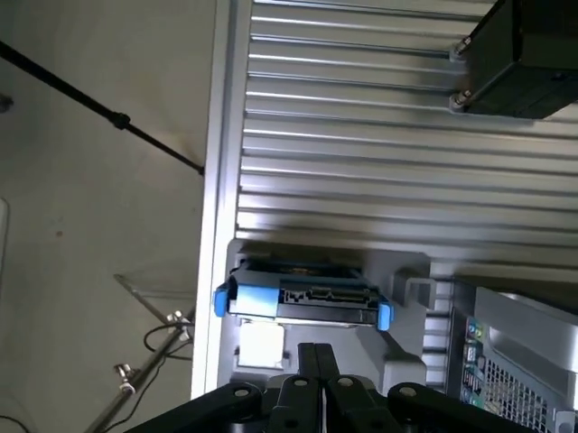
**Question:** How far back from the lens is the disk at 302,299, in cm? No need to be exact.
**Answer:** 23 cm

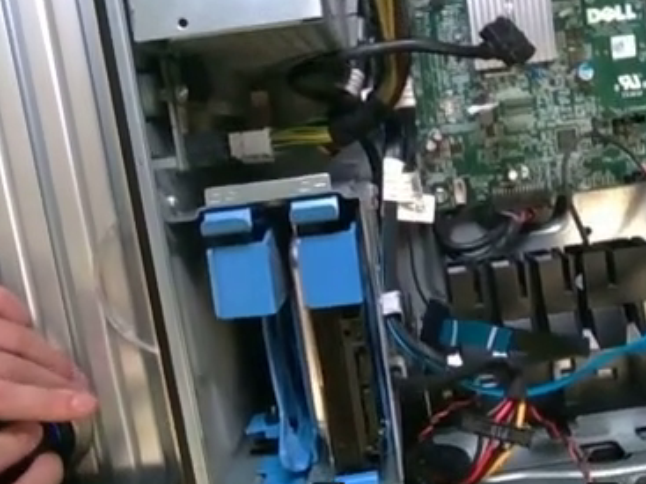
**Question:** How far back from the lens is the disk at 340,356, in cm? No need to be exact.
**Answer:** 26 cm

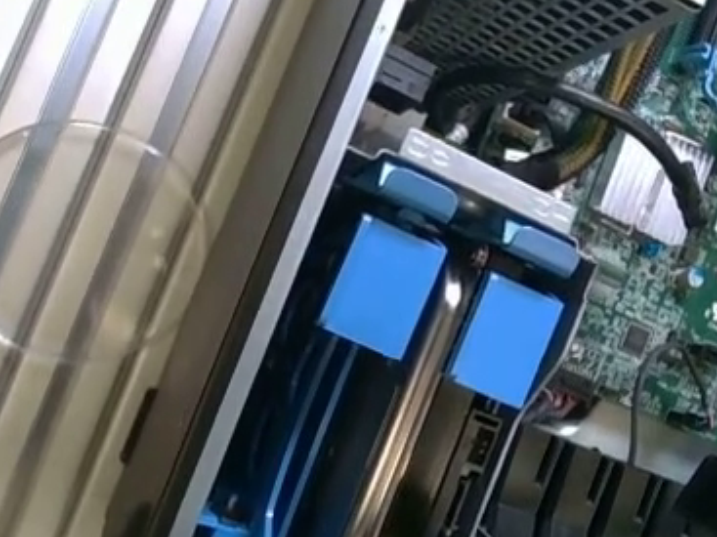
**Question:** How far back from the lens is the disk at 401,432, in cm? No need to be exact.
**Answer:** 18 cm

